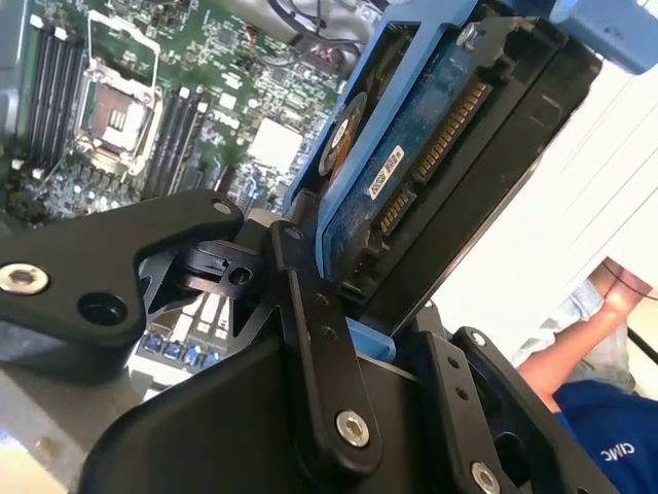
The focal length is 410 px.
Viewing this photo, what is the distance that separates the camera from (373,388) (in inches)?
3.48

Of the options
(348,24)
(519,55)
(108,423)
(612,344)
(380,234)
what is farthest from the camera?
(612,344)

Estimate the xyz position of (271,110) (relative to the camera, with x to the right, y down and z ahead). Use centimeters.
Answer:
(-5.7, -13.8, 41.9)

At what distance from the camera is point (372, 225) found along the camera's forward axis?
4.18 inches

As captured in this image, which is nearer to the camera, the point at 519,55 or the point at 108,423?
the point at 108,423

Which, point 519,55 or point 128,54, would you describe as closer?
point 519,55

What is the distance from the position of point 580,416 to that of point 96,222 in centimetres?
110.9

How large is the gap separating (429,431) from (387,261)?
0.041 metres

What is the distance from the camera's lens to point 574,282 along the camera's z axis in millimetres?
566

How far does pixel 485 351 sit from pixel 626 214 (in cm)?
52.5

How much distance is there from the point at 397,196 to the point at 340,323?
0.035 meters

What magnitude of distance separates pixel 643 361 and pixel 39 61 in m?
1.492

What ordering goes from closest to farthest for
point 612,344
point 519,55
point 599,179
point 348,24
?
1. point 519,55
2. point 348,24
3. point 599,179
4. point 612,344

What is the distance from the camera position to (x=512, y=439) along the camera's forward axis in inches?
3.80

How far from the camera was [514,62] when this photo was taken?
0.274 ft

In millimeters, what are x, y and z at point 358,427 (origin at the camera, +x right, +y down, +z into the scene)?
(5, 30, 67)

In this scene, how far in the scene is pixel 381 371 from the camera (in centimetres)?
9.5

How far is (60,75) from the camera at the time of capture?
0.399 metres

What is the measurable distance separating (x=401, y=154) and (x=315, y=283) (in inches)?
1.56

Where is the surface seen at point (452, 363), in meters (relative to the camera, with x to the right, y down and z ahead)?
(0.031, 0.029, 0.099)

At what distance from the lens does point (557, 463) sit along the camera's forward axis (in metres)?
0.084

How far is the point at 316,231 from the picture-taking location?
0.130 m

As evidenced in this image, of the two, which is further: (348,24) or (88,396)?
(348,24)
